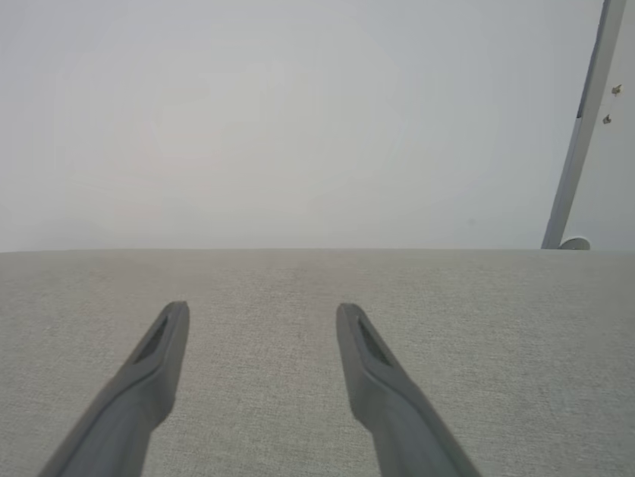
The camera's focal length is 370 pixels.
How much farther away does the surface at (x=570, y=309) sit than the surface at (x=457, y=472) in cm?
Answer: 25.4 cm
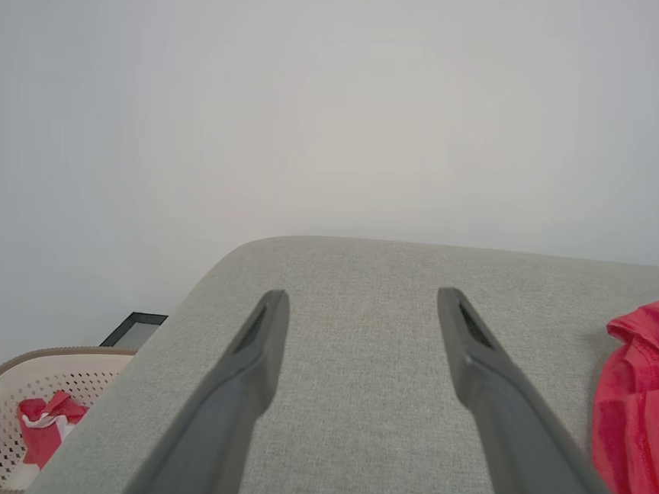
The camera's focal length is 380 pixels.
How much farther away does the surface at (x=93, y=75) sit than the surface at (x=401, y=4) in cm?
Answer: 12.9 cm
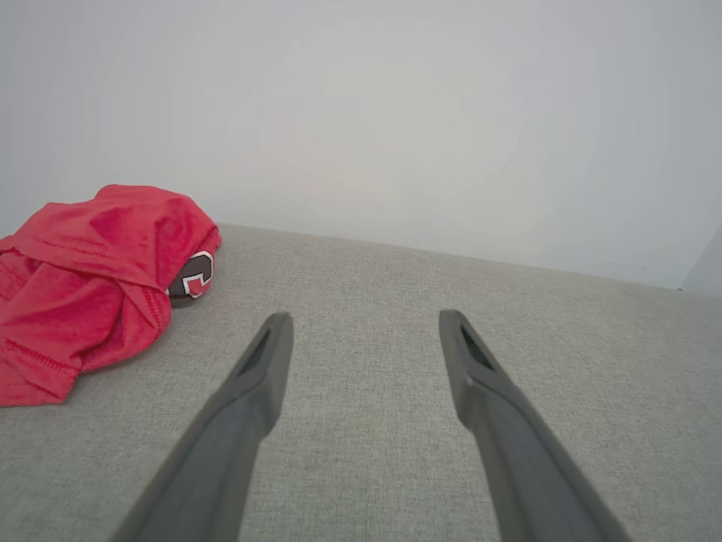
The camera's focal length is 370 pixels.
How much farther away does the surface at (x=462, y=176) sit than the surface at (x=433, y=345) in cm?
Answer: 28.5 cm
